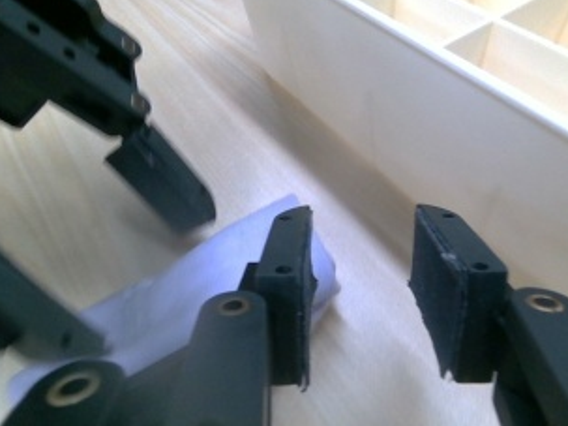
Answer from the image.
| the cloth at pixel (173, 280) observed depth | 13cm |
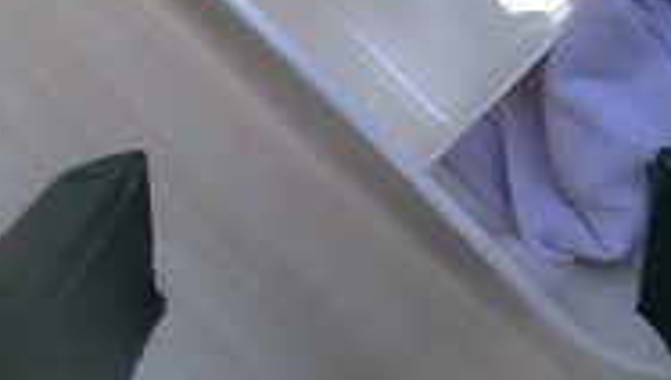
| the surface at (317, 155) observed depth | 21cm |
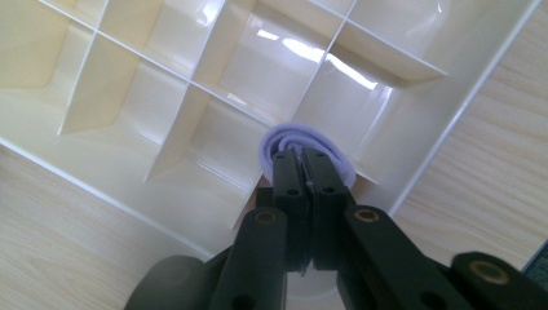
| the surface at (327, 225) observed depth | 8cm |
